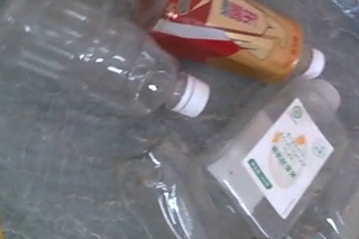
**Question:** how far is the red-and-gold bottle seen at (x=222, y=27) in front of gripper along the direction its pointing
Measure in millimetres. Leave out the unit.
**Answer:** 257

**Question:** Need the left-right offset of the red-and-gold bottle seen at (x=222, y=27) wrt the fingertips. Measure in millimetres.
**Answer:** right 4

